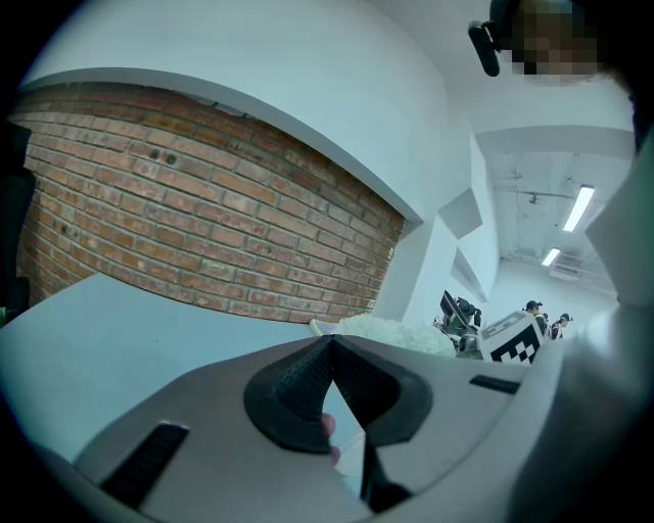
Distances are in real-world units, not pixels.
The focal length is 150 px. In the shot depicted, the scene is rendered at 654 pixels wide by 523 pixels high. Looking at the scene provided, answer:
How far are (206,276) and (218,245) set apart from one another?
11.1cm

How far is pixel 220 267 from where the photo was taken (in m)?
0.45

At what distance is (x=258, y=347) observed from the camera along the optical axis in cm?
38.7

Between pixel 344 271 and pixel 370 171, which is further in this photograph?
pixel 344 271

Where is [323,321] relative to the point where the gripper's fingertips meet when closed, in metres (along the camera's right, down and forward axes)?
(-0.037, 0.237, 0.585)

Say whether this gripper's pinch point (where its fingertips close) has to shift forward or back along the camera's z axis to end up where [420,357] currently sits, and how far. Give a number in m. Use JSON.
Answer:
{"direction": "back", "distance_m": 0.044}

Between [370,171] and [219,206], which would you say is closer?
[219,206]

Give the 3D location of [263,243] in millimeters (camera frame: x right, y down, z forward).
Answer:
(-230, -56, 510)

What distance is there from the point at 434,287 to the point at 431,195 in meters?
0.52

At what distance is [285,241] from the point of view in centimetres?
54.7

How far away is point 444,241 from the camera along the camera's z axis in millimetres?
760

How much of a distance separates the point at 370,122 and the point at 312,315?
2.727 feet

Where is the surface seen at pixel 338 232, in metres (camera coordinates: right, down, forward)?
(0.039, -0.116, 0.648)

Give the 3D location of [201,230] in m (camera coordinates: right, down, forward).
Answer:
(-0.404, -0.093, 0.404)

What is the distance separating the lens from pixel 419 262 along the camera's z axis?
703 millimetres

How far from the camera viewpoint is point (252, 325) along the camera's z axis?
487 millimetres

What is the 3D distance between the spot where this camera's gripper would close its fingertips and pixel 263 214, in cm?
49.4

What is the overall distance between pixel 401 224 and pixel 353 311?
0.56m

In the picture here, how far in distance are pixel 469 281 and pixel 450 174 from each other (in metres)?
2.01

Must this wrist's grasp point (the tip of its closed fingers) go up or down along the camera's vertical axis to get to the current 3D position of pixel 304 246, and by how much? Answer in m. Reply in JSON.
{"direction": "up", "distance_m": 0.103}

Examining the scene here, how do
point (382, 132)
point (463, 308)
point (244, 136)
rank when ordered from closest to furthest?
1. point (244, 136)
2. point (382, 132)
3. point (463, 308)

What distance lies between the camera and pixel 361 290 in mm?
775

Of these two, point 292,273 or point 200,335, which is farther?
point 292,273

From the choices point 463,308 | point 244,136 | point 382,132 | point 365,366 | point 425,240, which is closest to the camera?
point 365,366

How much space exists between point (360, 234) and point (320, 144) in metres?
0.41

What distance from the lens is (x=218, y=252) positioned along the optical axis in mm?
442

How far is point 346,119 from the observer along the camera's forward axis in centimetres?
42.1
